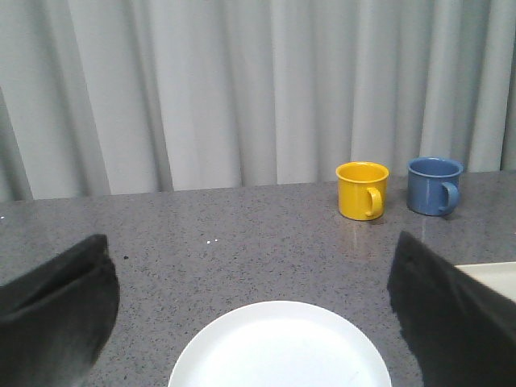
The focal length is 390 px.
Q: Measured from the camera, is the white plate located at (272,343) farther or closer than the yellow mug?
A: Closer.
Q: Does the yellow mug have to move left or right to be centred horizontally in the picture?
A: Left.
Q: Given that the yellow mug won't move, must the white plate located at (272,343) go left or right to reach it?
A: Right.
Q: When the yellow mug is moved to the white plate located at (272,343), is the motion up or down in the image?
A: Down.
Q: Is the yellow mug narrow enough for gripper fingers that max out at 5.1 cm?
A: No.
